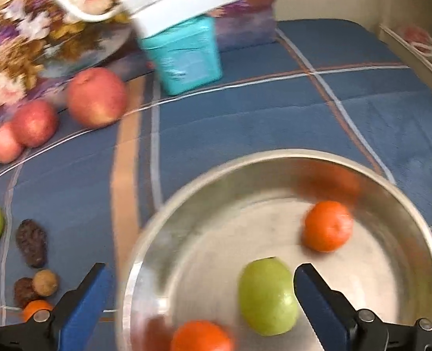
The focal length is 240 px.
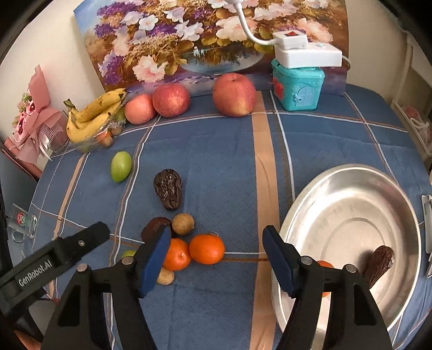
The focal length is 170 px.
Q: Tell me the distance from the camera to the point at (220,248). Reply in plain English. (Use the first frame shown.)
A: 17.7 centimeters from the camera.
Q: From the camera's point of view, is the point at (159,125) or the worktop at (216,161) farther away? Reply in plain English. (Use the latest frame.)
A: The point at (159,125) is deeper.
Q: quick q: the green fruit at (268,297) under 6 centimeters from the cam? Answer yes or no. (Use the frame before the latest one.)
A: No.
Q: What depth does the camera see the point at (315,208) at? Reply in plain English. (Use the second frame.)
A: About 16.4 centimeters from the camera.
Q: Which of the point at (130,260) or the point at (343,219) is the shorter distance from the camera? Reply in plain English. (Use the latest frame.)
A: The point at (130,260) is the nearer one.
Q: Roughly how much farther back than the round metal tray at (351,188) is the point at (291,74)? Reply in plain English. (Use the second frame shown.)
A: About 3.0 centimeters.
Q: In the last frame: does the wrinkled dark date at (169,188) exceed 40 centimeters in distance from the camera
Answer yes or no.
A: No.
